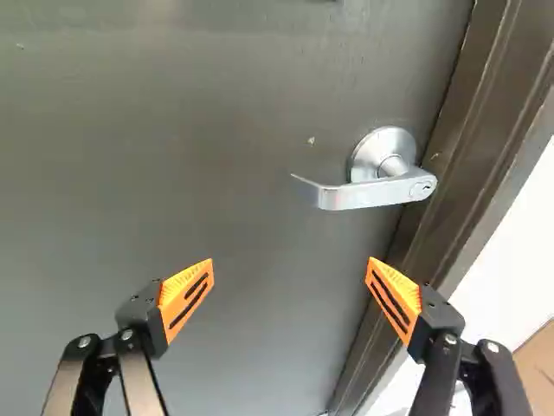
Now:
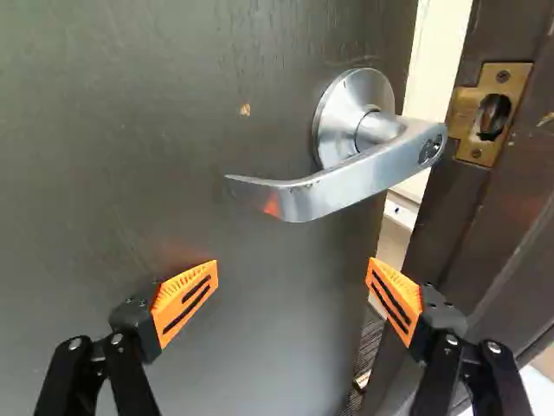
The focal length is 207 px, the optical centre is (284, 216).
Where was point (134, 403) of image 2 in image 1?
on the gripper
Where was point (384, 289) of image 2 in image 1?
on the gripper
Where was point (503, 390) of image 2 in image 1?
on the gripper
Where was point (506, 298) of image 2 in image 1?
[417, 257]
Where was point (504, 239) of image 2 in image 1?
[416, 219]
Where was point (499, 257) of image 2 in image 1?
[413, 230]
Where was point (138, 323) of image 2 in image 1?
on the gripper
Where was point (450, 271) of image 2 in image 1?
[392, 241]
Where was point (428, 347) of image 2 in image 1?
on the gripper
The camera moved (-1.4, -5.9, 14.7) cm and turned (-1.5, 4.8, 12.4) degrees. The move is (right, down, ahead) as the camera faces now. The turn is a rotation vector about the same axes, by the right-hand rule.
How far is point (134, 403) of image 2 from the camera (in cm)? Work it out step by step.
In image 1: it moves with the camera, so can't triangulate
Depth ≈ 7.5 cm
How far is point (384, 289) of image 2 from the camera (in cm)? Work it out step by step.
In image 1: it moves with the camera, so can't triangulate
Depth ≈ 15.3 cm
